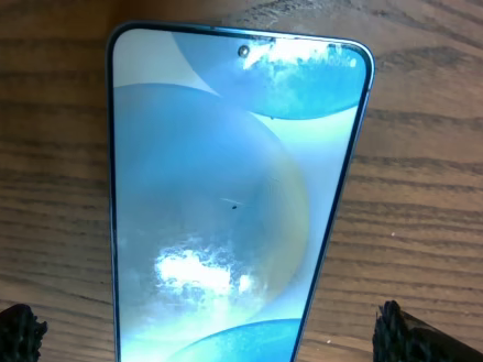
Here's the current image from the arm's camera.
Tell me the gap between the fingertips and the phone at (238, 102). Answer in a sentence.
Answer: The distance separating the phone at (238, 102) from the fingertips is 6.2 cm.
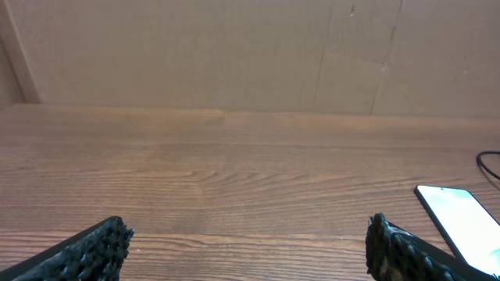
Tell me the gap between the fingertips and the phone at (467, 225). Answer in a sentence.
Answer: The distance separating the phone at (467, 225) from the fingertips is 35.7 cm.
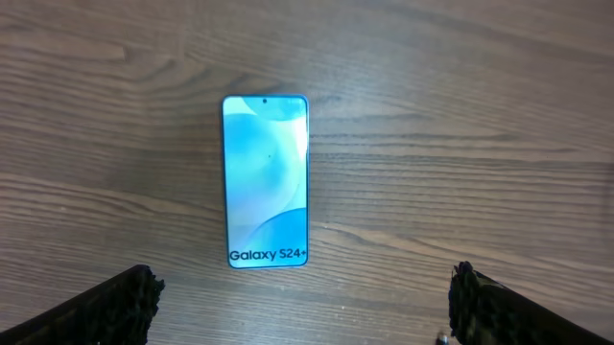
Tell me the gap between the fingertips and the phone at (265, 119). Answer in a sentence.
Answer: The distance separating the phone at (265, 119) from the fingertips is 19.4 cm.
